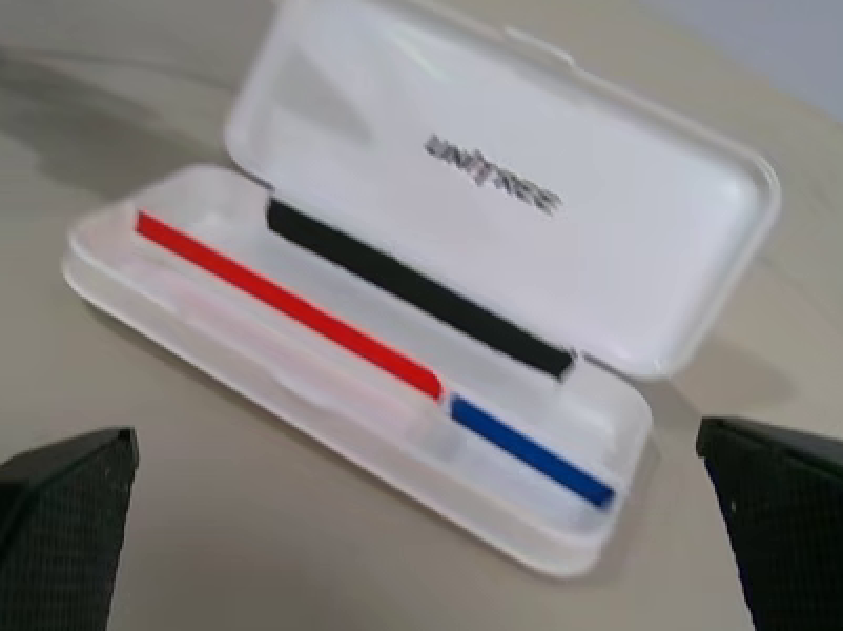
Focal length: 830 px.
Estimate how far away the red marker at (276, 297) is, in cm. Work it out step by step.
Physical size ≈ 12.3 cm
Edges: (137, 219), (442, 390)
Size in pixels = sqrt((442 - 137)^2 + (390 - 219)^2) = 350 px
Depth = focal length * physical size / size in pixels = 830 * 12.3 / 350 = 29.2 cm
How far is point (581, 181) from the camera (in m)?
0.255
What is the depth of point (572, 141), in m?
0.252
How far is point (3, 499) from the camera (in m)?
0.072
